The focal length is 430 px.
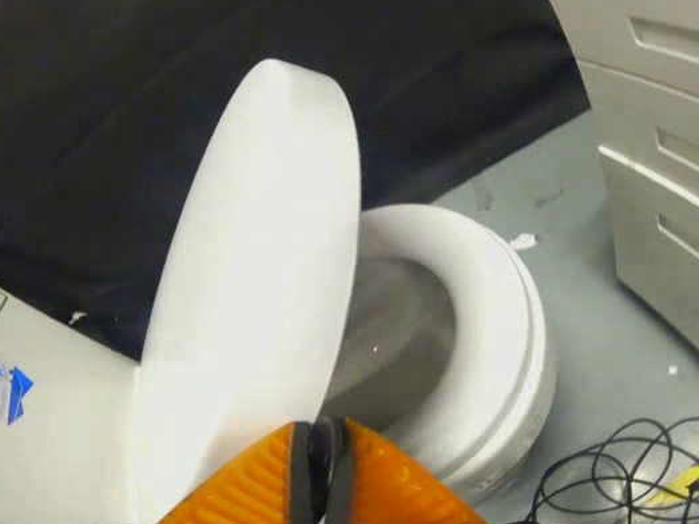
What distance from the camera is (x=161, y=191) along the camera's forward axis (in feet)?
3.396

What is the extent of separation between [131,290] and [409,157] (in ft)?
3.208

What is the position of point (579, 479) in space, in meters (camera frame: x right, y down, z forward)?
(0.390, 0.417, 0.547)

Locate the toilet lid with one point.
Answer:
(250, 286)

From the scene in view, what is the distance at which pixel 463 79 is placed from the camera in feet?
3.520

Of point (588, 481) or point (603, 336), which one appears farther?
point (603, 336)

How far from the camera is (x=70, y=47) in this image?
26.94 inches

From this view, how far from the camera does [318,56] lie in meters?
0.915

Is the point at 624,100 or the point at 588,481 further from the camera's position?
the point at 588,481

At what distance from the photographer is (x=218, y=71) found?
864 millimetres

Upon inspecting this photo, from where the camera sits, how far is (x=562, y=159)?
3.880ft

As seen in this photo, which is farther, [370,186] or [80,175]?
[370,186]

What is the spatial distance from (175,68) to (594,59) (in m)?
0.855

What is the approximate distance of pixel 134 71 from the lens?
2.593 ft

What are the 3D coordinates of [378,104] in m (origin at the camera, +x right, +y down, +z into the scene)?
(0.083, -0.471, 1.062)

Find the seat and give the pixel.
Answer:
(491, 340)

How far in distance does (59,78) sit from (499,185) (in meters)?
1.265

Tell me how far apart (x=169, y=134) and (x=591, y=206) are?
109.1 centimetres

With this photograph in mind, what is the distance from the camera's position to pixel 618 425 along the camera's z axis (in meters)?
0.579
